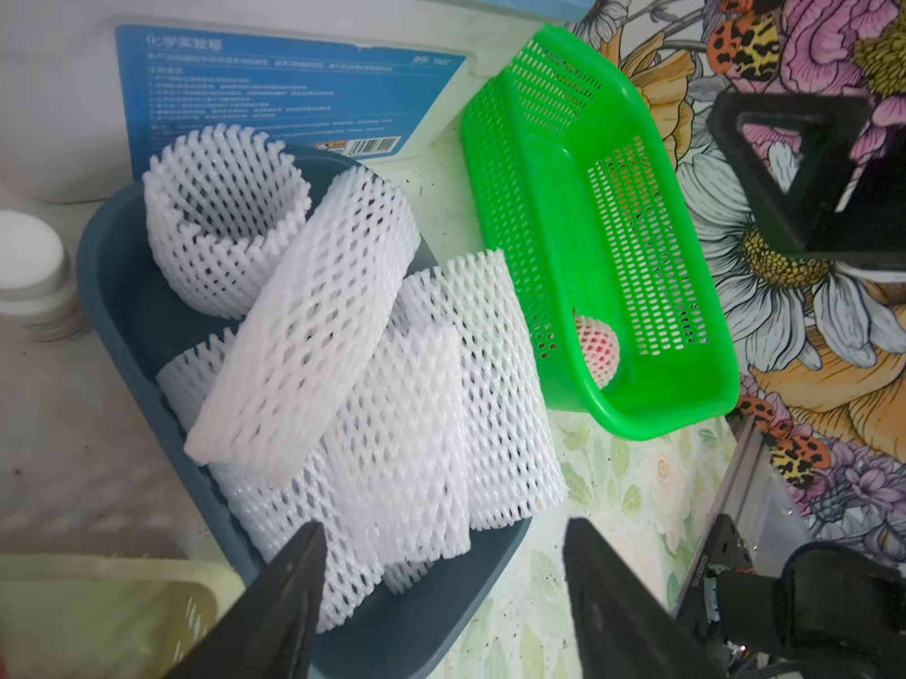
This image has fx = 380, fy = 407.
Q1. Determine whether the green basket at pixel <671, 411> is within 40 cm of the end-effector fingertips.
A1. Yes.

Q2. Which way and how far, horizontally and vertically, to line the fingers up with the blue-grey bin at pixel <118, 283>? I need it in centimeters.
A2. 15 cm to the left and 3 cm up.

Q3. Moving forward 4.3 cm along where it's aimed, does the hand stay short of the blue-grey bin at pixel <118, 283>?
A3. Yes.

